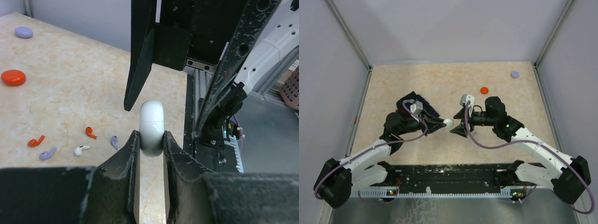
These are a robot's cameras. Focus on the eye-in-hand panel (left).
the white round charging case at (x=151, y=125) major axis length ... 4cm.
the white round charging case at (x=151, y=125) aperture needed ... 2cm.
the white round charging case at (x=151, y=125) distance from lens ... 13cm.
